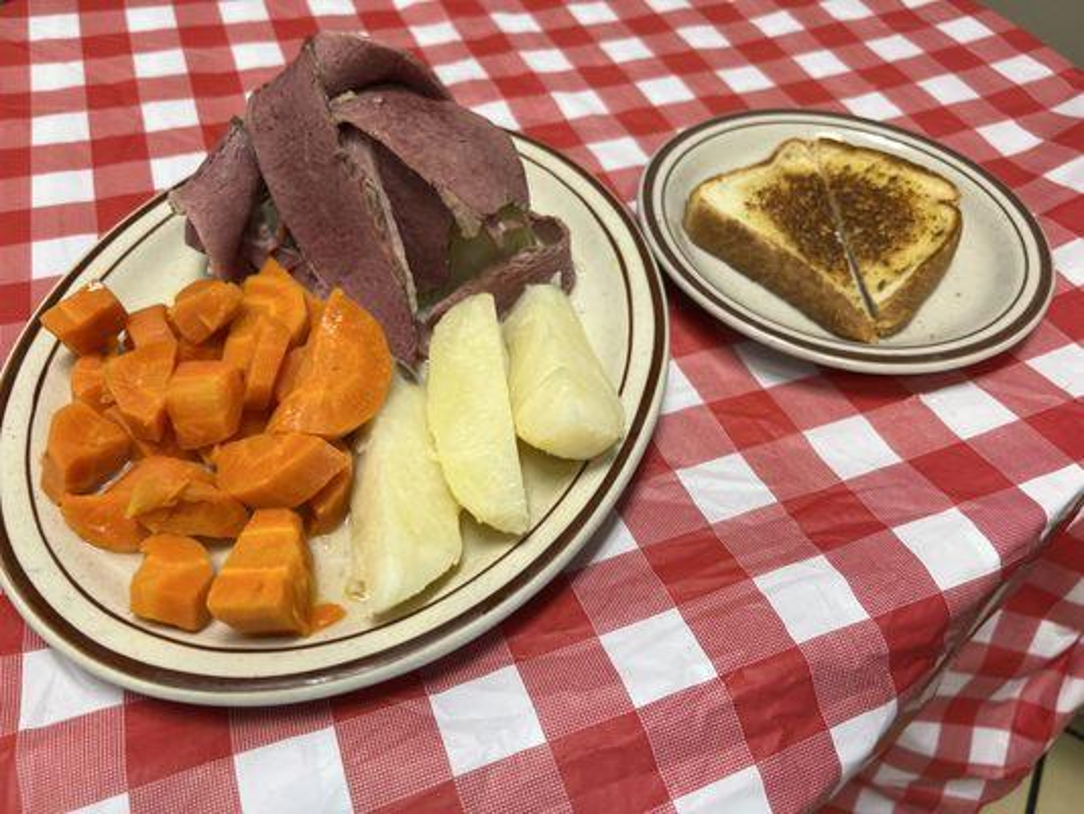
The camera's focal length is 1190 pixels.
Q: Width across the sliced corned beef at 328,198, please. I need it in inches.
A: 1.7 inches
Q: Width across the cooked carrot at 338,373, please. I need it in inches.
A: 1.2 inches
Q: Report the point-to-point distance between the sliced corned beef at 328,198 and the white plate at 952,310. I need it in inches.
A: 10.5 inches
